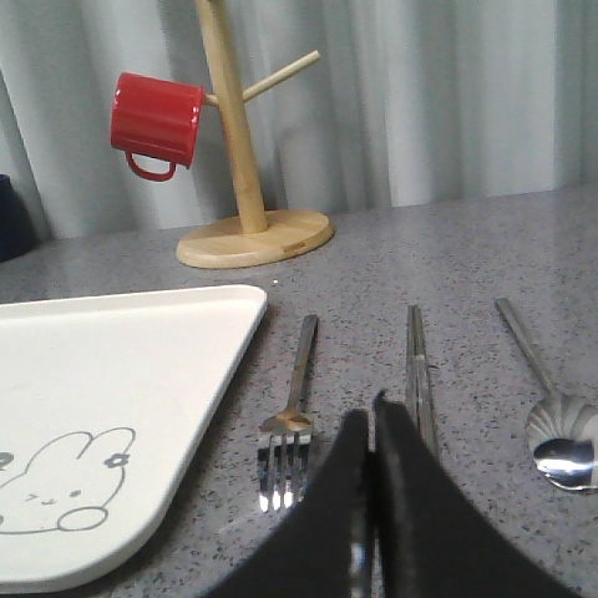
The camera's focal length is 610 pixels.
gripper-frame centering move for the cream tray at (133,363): Left: 148 millimetres; down: 109 millimetres.
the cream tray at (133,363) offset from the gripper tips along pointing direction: 242 millimetres.
